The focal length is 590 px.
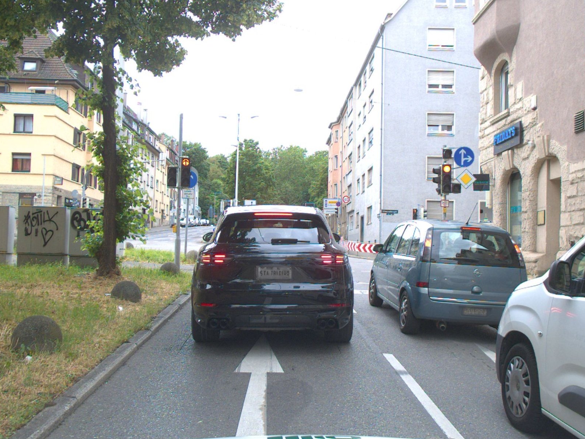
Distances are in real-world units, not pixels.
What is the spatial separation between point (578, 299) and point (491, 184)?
19565 millimetres

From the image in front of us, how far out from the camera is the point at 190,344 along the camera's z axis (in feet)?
23.7

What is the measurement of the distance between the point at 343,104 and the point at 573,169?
4584cm

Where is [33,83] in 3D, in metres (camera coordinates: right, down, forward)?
(-22.22, -11.13, 50.45)

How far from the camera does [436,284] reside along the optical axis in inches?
315

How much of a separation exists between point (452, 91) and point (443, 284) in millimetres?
32922

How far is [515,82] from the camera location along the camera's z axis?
1725cm

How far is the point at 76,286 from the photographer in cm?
1027

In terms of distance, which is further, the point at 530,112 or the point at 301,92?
the point at 301,92

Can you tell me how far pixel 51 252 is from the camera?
13.9 m

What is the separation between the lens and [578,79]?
1371 centimetres

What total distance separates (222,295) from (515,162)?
13.1 meters

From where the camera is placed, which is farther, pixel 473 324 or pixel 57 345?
pixel 473 324

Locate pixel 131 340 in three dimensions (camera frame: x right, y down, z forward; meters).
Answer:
(-1.86, 1.33, 6.82)

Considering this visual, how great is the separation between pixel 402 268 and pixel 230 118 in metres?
41.4

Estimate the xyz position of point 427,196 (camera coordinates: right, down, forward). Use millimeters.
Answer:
(8670, -1434, 38066)

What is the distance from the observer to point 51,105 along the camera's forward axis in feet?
157

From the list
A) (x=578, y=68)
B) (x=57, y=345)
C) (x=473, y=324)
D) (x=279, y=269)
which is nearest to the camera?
(x=57, y=345)

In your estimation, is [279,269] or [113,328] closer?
[279,269]

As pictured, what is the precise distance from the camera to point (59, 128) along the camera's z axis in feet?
159

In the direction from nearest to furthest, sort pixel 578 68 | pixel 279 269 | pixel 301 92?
1. pixel 279 269
2. pixel 578 68
3. pixel 301 92

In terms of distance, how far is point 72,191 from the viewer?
51.9m

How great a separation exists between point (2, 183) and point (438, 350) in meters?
47.4
